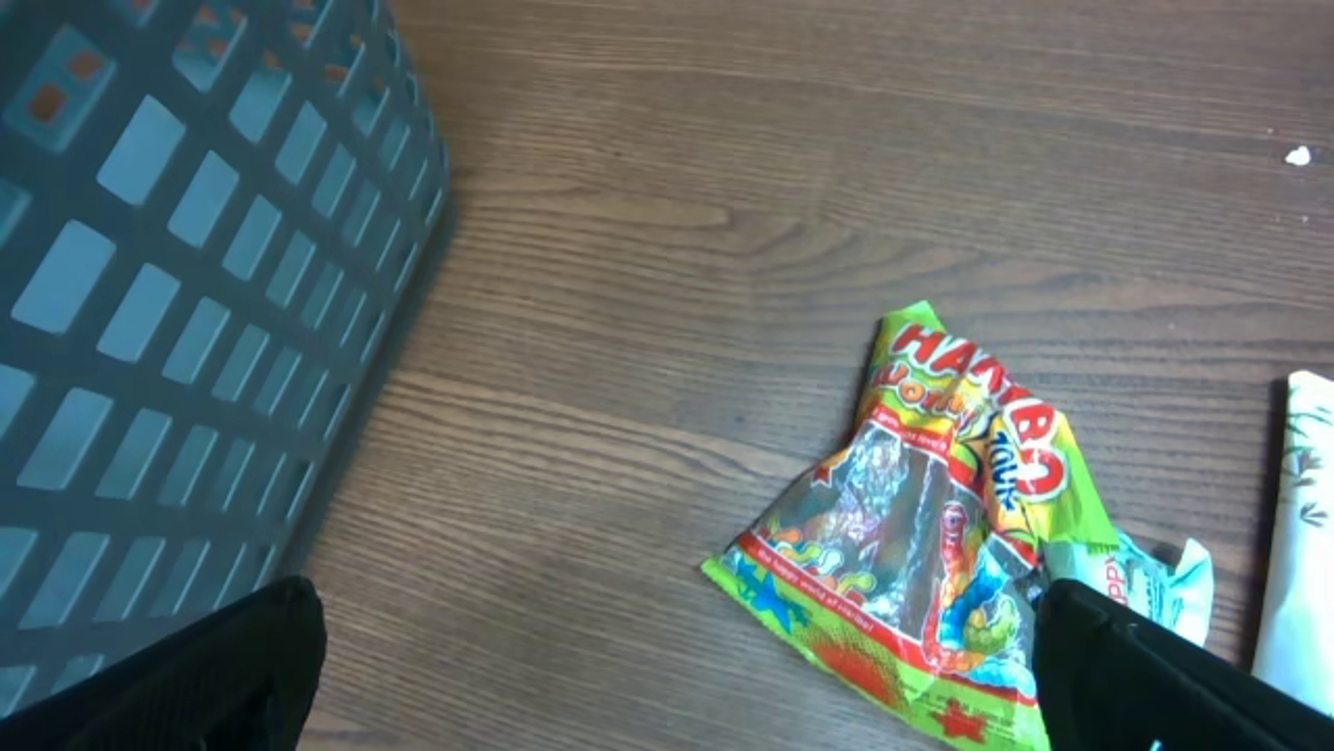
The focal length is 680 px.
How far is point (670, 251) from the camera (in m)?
0.358
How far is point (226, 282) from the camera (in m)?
0.210
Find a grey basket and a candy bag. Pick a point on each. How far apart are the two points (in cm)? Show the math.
Grey basket: at (224, 163), depth ≈ 19.6 cm
Candy bag: at (882, 566), depth ≈ 26.7 cm
Gap in the image plane ≈ 25.5 cm
Depth gap = 26.7 − 19.6 = 7.1 cm
Distance = √(gap in the image plane² + depth gap²) = √(25.5² + 7.1²) = 26.5 cm
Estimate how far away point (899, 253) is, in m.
0.346
